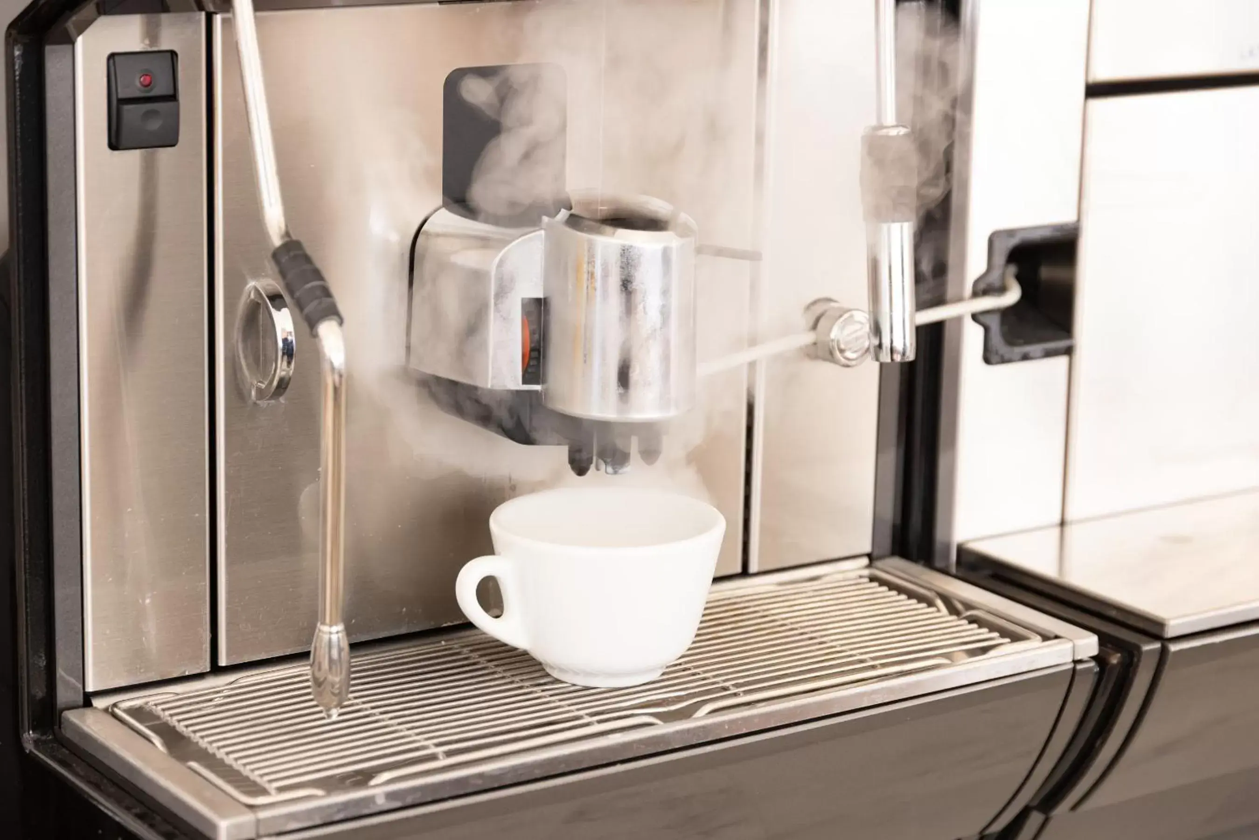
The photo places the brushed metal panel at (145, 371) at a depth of 41.0 inches.
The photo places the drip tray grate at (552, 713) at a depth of 41.0 inches.
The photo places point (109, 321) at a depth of 40.5 inches.
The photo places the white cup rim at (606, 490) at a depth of 44.2 inches.
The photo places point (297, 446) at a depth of 42.6 inches.
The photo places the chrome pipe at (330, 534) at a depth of 37.8 inches.
